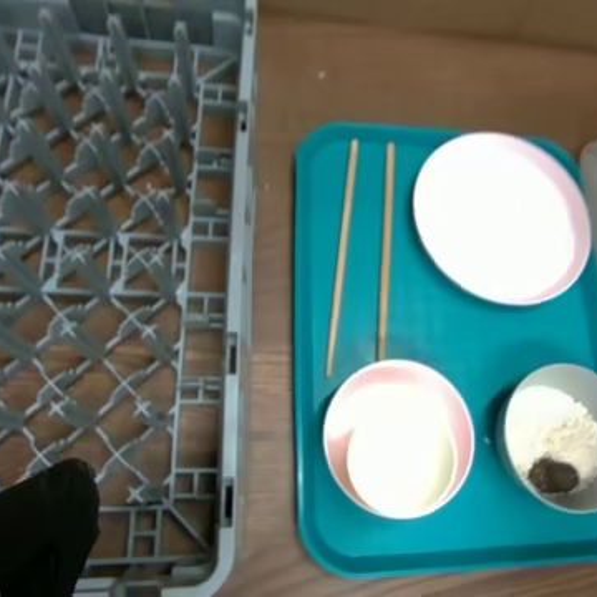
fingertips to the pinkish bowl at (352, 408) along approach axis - 28cm
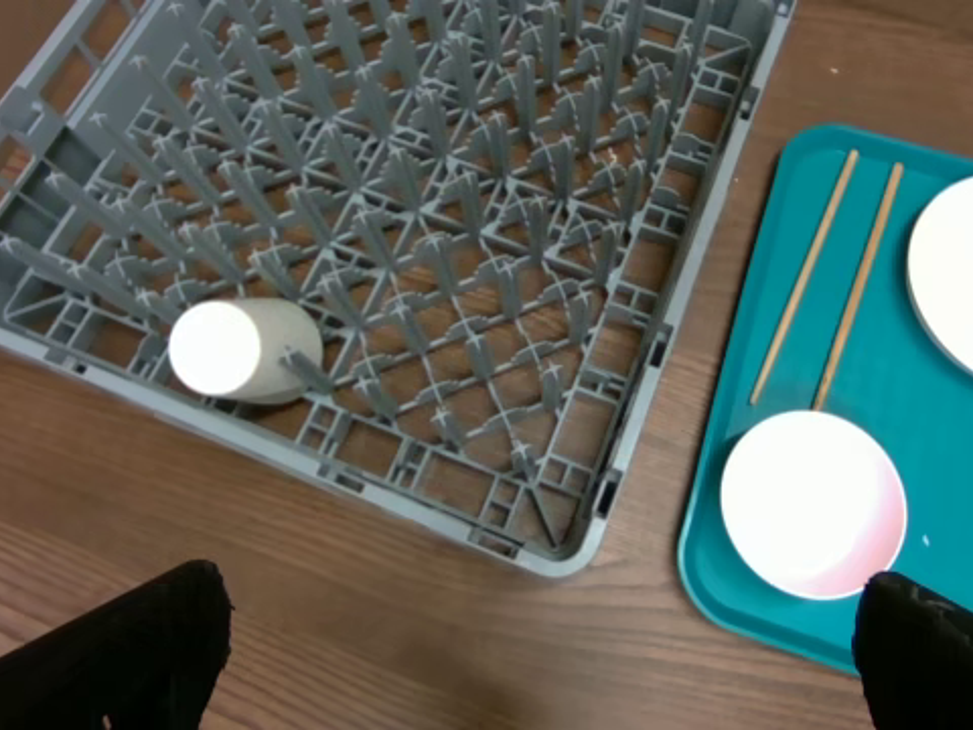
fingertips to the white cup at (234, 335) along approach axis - 29cm
